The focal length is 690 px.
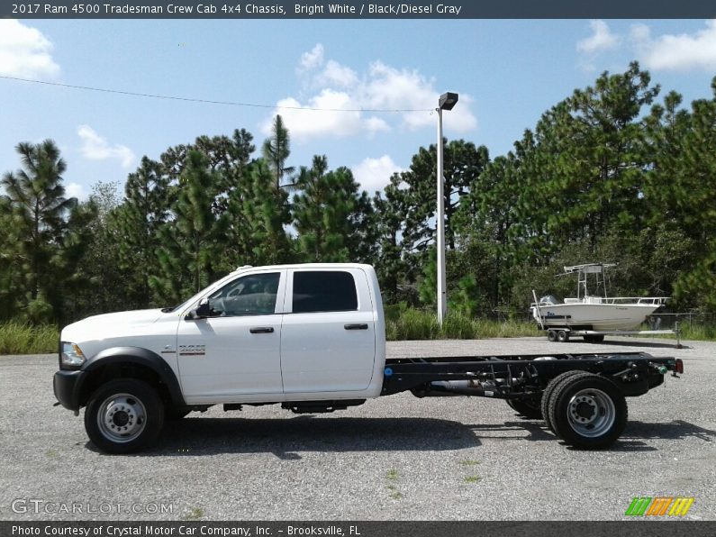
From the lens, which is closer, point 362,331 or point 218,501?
point 218,501

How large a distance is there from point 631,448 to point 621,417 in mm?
381

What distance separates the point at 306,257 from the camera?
33877 mm

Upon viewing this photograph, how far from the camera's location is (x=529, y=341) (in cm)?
2449

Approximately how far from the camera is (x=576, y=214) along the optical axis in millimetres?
42902

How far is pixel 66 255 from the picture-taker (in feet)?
87.7

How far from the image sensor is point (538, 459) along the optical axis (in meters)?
7.17

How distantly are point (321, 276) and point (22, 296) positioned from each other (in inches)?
879

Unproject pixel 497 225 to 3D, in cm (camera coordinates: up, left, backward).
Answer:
(318, -1038, -5162)

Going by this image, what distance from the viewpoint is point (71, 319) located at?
28.2 metres

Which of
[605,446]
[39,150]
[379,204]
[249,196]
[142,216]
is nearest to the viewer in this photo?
[605,446]

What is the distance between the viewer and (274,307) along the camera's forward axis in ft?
25.8

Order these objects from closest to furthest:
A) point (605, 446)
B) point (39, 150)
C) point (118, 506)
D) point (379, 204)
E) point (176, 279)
point (118, 506) → point (605, 446) → point (39, 150) → point (176, 279) → point (379, 204)

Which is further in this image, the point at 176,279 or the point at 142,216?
the point at 142,216

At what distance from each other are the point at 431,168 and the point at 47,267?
37.9 metres

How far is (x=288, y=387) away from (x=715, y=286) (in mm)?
31130

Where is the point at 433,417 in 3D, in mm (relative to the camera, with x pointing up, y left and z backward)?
(-2054, -1043, -9567)

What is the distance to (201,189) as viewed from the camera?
3101 cm

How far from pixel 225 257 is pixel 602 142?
23847 millimetres

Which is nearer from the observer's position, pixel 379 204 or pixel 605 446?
pixel 605 446

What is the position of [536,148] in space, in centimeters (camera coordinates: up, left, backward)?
(883, -1310, -5100)

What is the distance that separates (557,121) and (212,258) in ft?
87.7

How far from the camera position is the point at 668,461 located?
7078mm
